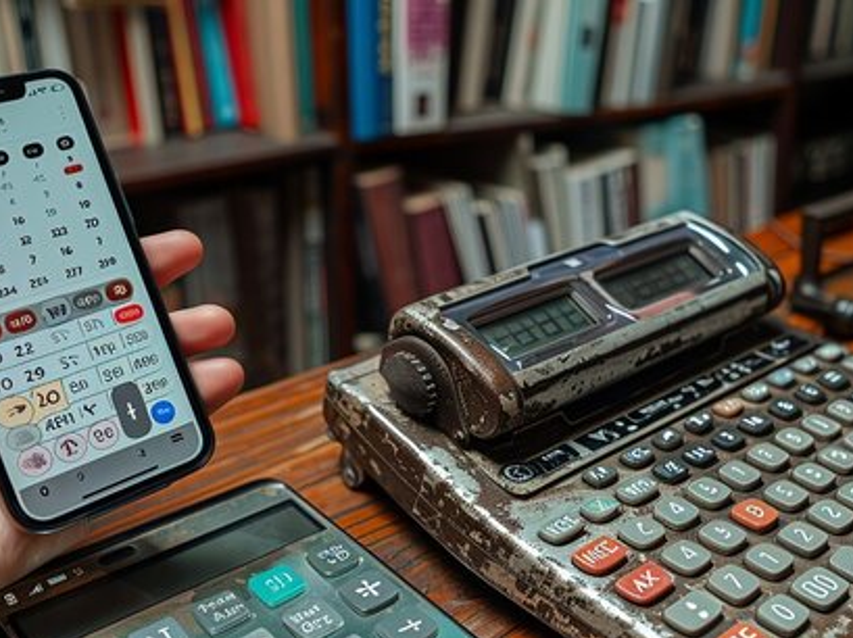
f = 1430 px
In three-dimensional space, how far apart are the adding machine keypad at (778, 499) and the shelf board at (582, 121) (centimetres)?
~75.0 centimeters.
